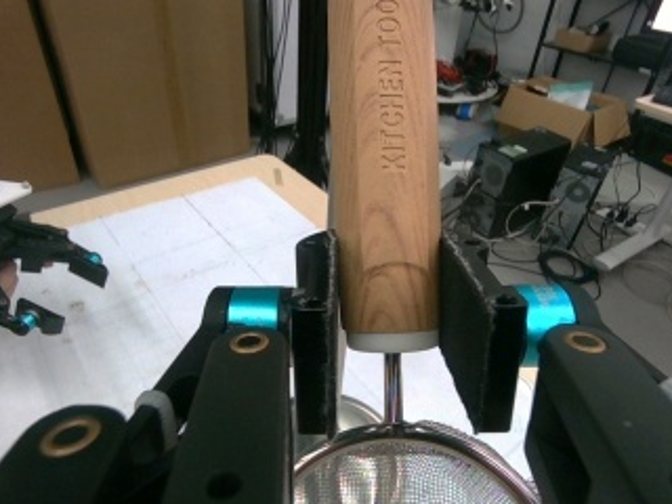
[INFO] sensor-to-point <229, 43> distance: 2.0 m
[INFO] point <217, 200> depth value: 0.7 m
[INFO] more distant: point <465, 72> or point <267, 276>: point <465, 72>
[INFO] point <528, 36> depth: 3.0 m
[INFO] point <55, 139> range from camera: 1.8 m
